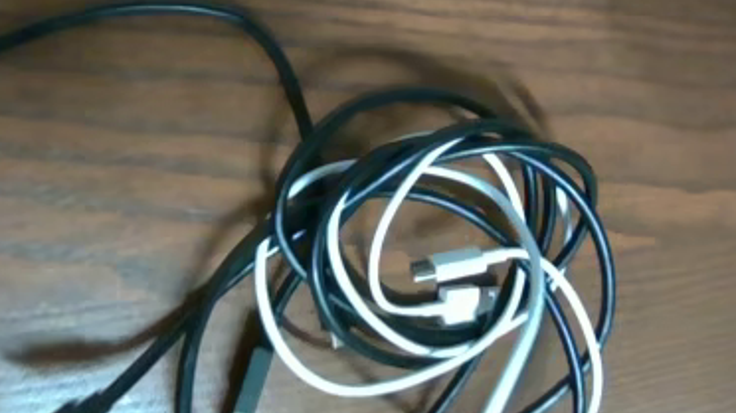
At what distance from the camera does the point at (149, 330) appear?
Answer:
About 18.1 centimetres.
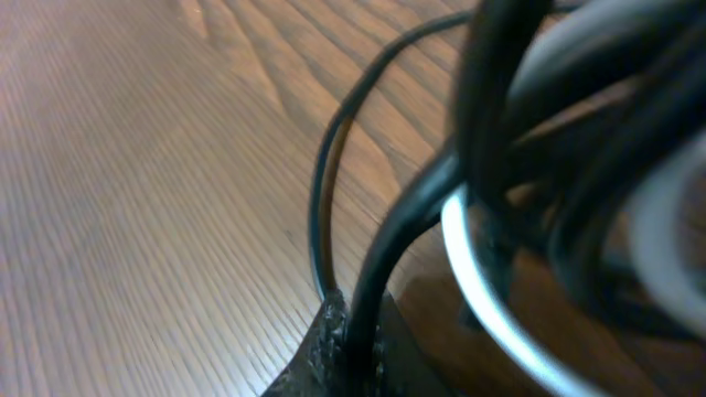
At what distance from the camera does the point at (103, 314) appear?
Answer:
About 15.8 centimetres.
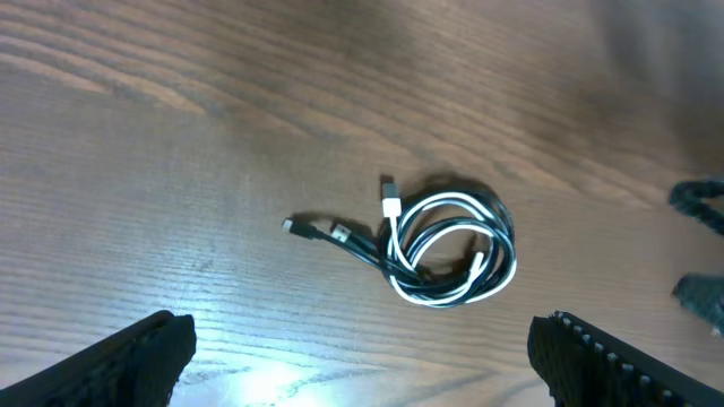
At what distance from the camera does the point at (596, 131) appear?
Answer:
About 36.1 centimetres.
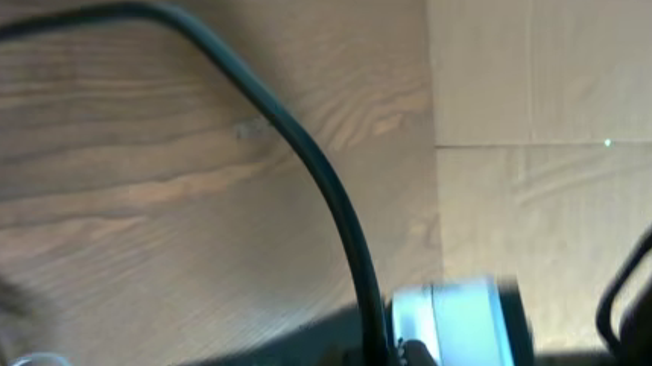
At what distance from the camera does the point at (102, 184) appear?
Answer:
About 30.3 centimetres.
